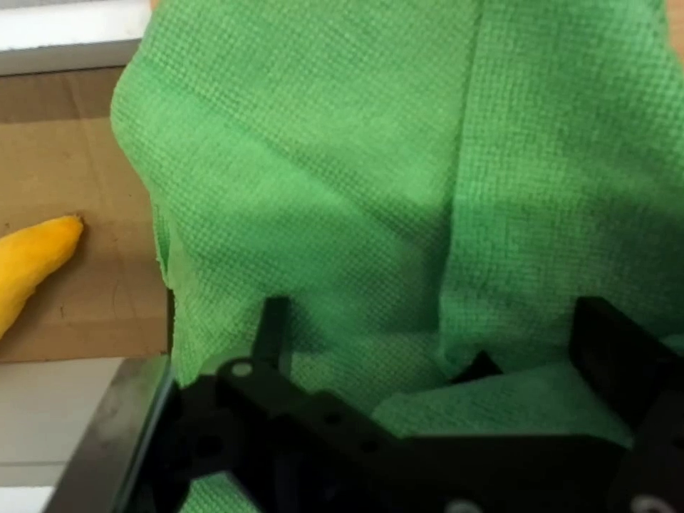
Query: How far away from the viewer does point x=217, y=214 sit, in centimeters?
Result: 14.9 cm
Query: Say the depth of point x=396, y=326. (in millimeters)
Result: 162 mm
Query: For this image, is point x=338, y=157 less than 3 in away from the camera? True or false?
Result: false
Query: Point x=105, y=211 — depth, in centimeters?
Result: 26.4 cm
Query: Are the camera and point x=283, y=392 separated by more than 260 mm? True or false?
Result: false
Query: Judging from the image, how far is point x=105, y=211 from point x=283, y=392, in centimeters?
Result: 19.9 cm
